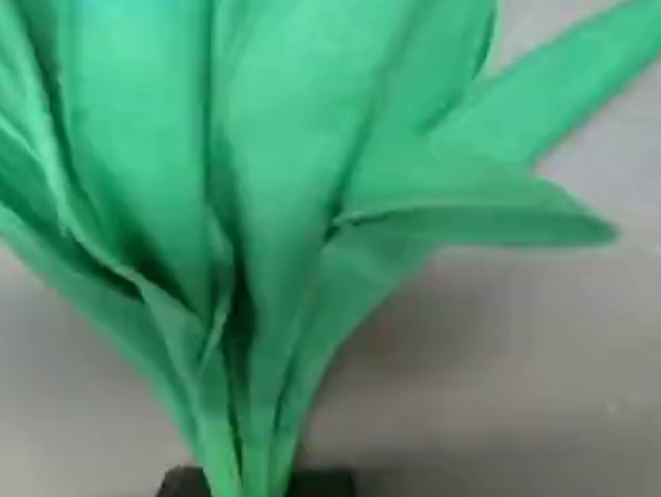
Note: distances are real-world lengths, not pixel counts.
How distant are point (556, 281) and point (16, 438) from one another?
12.9cm

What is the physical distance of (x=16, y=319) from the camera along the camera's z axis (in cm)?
16.8

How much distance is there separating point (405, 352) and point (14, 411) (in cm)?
9.1

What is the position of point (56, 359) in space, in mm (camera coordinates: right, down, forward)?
(-63, 26, 168)

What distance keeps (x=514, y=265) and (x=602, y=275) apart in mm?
19

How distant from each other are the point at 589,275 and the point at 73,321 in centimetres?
11.6

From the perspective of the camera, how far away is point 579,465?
0.17 m

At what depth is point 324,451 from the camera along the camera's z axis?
0.17 metres

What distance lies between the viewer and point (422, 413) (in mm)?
166

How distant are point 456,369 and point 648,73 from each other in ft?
0.25

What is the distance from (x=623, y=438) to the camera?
166 mm

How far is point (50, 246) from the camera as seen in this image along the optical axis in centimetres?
13.6

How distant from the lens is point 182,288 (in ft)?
0.43

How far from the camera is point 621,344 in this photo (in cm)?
16.5

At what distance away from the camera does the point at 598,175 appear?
0.537 ft

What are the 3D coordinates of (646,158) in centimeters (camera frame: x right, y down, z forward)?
(6.9, -1.9, 16.3)

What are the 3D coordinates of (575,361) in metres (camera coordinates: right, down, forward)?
(0.054, 0.025, 0.165)

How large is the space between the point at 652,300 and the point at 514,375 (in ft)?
0.11
